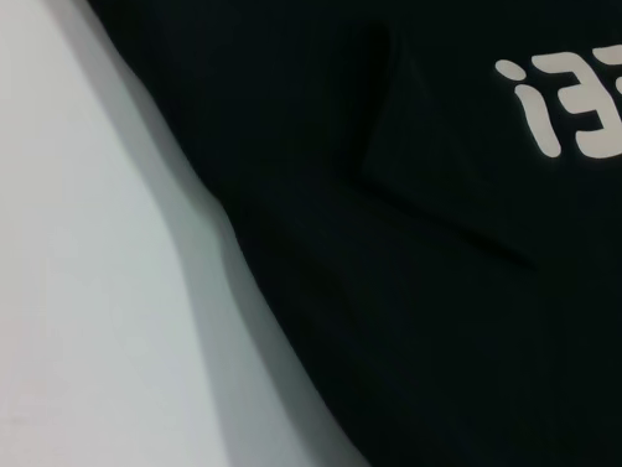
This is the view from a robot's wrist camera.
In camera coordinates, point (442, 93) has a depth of 11.3 inches.
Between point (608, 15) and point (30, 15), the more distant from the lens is point (608, 15).
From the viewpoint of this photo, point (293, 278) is 8.6 inches away.
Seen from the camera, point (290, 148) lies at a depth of 9.5 inches.
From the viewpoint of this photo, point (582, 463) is 8.9 inches away.
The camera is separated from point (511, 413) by 8.8 inches.
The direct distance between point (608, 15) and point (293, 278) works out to 9.3 inches.
